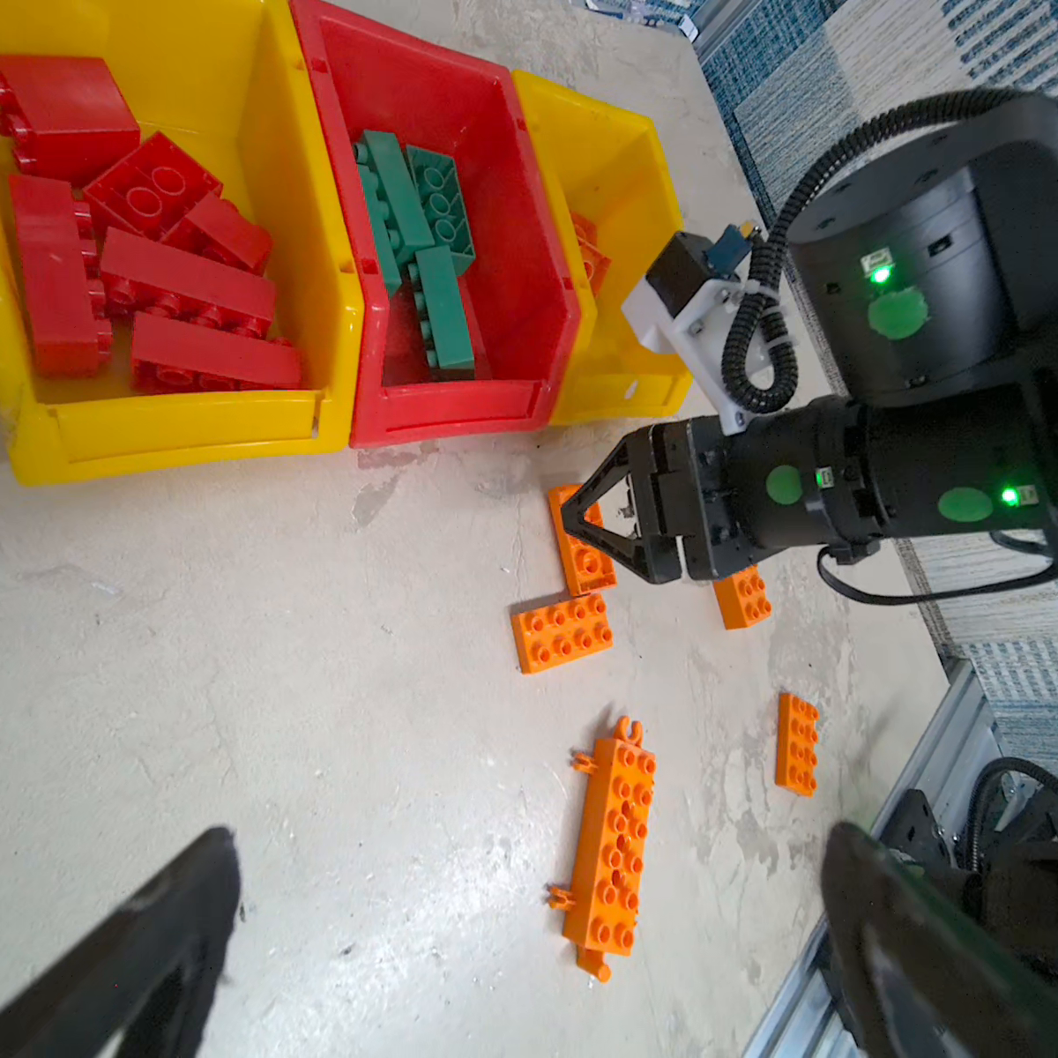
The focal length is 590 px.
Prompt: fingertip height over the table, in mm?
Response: 201 millimetres

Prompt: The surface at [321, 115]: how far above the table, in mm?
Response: 79 millimetres

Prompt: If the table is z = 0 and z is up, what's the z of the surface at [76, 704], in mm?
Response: 0 millimetres

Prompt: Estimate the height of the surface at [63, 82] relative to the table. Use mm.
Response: 36 millimetres

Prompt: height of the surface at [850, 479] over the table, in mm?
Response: 181 millimetres

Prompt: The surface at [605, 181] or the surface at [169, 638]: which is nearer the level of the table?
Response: The surface at [169, 638]

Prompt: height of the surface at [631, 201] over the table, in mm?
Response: 52 millimetres

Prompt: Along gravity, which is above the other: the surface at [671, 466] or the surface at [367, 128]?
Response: The surface at [671, 466]

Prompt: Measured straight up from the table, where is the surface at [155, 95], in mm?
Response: 24 millimetres

